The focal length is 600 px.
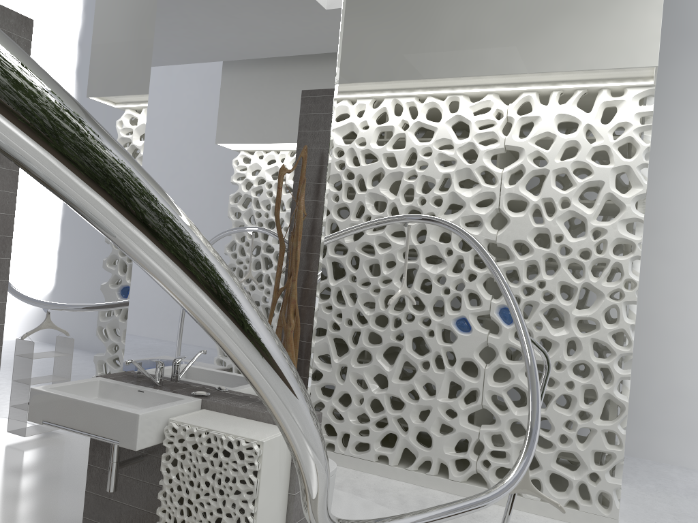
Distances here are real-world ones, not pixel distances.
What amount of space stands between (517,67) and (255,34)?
2091 mm

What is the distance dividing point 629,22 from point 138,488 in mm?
4002

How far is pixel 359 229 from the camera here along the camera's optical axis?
14.3 ft

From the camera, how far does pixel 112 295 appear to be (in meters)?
6.24

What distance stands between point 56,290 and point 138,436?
27.5 feet

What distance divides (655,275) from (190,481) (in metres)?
5.23

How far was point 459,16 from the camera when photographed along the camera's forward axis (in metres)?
4.40

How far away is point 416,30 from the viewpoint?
4.53 m

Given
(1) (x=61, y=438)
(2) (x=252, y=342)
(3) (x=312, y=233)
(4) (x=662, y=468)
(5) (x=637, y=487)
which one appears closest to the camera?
(2) (x=252, y=342)

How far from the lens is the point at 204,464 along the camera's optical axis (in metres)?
2.43

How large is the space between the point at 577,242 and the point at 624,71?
1206mm

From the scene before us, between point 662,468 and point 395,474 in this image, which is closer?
point 395,474

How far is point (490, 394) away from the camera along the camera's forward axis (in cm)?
460

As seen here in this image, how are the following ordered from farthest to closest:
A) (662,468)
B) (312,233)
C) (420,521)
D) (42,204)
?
(42,204) > (662,468) > (312,233) > (420,521)

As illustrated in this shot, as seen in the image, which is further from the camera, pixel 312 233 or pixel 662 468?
pixel 662 468

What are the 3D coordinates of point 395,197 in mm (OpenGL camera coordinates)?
(387, 533, -5004)

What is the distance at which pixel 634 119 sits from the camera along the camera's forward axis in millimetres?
4243

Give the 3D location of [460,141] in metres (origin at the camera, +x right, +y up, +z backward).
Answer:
(0.88, 0.95, -4.79)

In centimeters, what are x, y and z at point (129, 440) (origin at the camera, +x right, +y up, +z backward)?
(-88, -73, -244)

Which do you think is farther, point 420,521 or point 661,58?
point 661,58

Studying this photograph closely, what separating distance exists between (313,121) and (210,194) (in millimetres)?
644

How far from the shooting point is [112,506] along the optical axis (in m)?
2.98

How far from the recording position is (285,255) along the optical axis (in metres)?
2.78
